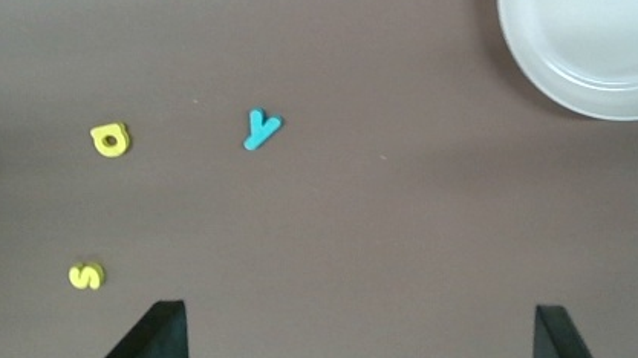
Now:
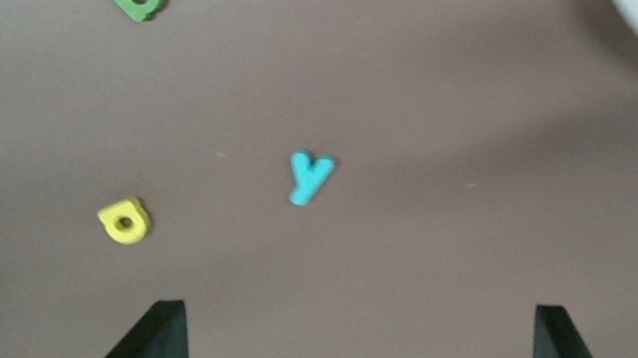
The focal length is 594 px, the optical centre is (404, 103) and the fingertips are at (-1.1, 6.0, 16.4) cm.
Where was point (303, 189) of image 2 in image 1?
[254, 138]
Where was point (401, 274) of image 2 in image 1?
[320, 217]
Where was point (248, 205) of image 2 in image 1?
[210, 143]
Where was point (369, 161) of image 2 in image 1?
[309, 126]
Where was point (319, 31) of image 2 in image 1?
[287, 22]
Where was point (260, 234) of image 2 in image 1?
[215, 167]
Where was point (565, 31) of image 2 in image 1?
[471, 56]
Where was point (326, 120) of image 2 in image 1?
[281, 89]
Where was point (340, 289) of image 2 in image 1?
[270, 221]
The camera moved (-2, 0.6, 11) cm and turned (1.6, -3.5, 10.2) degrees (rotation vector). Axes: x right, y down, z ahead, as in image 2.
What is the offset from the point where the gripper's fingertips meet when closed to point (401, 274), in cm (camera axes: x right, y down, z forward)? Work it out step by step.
In image 1: (320, 217)
Lens distortion: small
Corrected for the turn = (320, 217) rotated by (-1.6, 3.5, -10.2) degrees = (379, 243)
Parallax in y = 243 - 274 = -31 px
Pixels from centre = 243 - 103 = 140 px
Depth = (focal length × move down - pixels from centre × move ahead) / parallax = (594 × 0.6 - 140 × 11) / (-31) = (356.4 - 1540) / (-31) = -1183.6 / (-31) = 38.2 cm
Right of the camera = (x - centre x) × depth / focal length = (401 - 404) × 38.2 / 594 = -0.2 cm
Down from the camera = (y - centre y) × depth / focal length = (274 - 103) × 38.2 / 594 = 11.0 cm
From the fingertips = (right, down, depth) - fingertips = (-0.2, 11.0, 38.2) - (-1.1, 6.0, 16.4) = (0.9, 5.0, 21.8) cm
Between the fingers? no
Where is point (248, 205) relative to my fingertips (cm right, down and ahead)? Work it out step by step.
In image 1: (210, 143)
Lens distortion: small, but the point shifts too little to triangulate reliably
Depth ≈ 36.2 cm
Right of the camera = (x - centre x) × depth / focal length = (248 - 404) × 36.2 / 594 = -9.5 cm
Down from the camera = (y - centre y) × depth / focal length = (205 - 103) × 36.2 / 594 = 6.2 cm
From the fingertips = (right, down, depth) - fingertips = (-9.5, 6.2, 36.2) - (-1.1, 6.0, 16.4) = (-8.4, 0.2, 19.8) cm
Between the fingers? no
